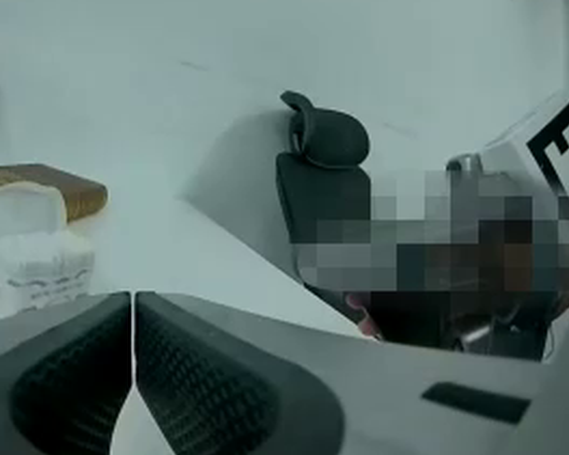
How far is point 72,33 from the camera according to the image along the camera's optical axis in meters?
0.467

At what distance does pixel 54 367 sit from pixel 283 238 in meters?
0.981

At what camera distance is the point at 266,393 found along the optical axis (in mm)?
67

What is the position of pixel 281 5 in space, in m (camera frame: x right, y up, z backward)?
(0.035, 0.578, -0.774)

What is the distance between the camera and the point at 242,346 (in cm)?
7.8

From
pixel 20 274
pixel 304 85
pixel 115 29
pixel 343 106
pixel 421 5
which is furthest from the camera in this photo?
pixel 421 5

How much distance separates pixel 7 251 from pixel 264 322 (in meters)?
0.177

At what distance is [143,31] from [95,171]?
1.097ft

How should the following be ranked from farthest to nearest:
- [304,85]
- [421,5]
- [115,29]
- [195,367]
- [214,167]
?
[421,5]
[304,85]
[214,167]
[115,29]
[195,367]

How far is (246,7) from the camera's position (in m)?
0.710

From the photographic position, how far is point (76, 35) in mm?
475

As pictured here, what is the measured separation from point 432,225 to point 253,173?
725mm

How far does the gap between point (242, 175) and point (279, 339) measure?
31.55 inches

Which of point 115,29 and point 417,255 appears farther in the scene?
point 115,29

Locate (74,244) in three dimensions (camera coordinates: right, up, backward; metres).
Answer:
(-0.146, -0.020, -0.204)

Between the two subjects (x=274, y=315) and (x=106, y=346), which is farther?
(x=274, y=315)

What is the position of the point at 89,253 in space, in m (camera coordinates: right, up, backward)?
(-0.135, -0.025, -0.210)

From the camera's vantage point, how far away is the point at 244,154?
84.5cm

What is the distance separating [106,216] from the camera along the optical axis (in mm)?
493

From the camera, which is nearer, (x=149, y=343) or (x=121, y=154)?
(x=149, y=343)

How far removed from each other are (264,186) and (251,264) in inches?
17.14

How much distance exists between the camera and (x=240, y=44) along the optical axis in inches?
28.80

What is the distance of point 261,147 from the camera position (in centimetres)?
87.3
